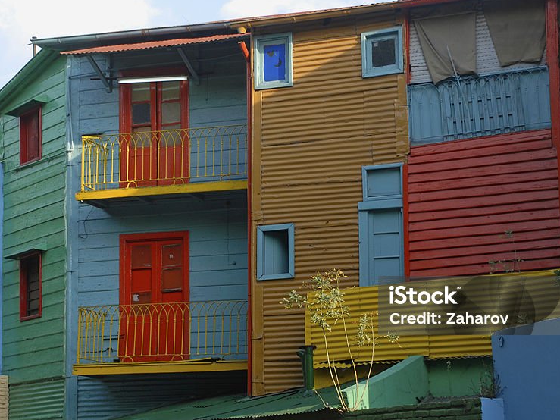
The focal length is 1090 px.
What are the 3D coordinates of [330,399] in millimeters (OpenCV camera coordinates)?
(704, 2624, 15109)

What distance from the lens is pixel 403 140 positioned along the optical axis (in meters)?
18.3

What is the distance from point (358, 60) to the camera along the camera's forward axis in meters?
18.9

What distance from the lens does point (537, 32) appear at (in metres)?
17.7

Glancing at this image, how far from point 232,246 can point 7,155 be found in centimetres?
588

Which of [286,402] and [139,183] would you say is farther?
[139,183]

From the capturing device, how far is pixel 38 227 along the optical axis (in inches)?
849

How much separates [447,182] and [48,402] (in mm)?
8536

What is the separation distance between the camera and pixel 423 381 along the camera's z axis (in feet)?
54.2

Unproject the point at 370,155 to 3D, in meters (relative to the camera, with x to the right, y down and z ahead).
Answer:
(1.54, -0.92, 18.45)

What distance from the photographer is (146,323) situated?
20.0 metres

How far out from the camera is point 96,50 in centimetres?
1992

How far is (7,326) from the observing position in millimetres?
21973

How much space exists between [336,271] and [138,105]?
5.61 meters

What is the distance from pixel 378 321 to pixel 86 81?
8.08m

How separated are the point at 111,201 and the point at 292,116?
390 centimetres

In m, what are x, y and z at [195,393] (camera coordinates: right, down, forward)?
(-1.54, 3.36, 19.96)

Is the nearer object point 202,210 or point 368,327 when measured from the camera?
point 368,327

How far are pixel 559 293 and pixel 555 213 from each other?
1.60m

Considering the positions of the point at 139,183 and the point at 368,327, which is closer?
the point at 368,327

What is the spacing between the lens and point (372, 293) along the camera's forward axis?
675 inches
